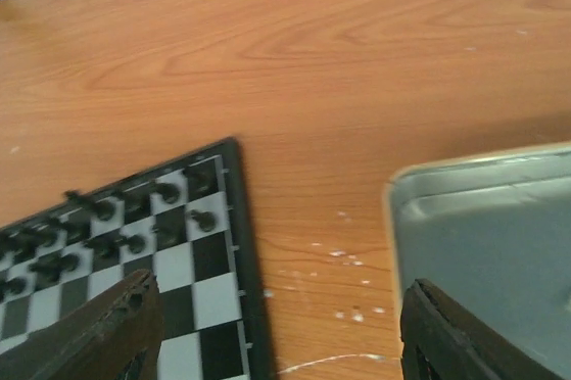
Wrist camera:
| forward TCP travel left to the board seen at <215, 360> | 95 millimetres |
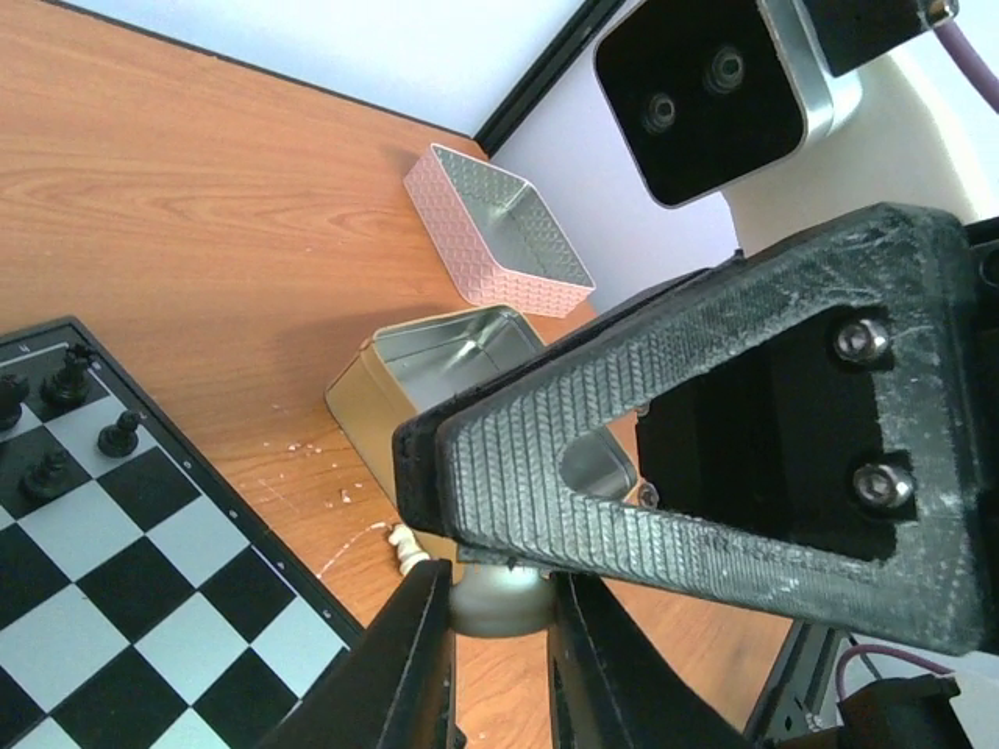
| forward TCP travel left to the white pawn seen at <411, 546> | 210 millimetres |
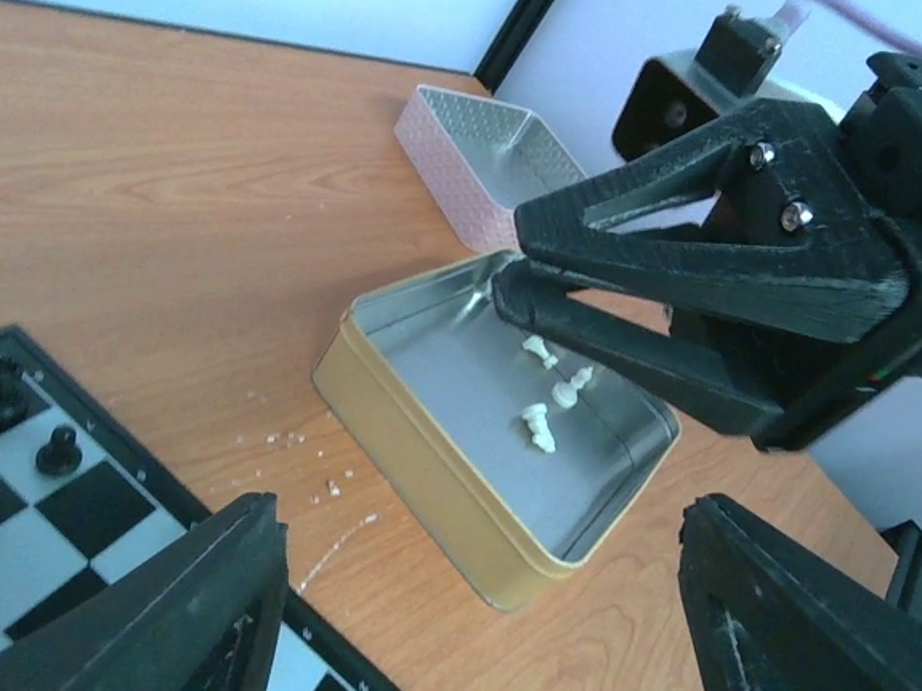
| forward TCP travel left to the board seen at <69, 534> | 104 millimetres |
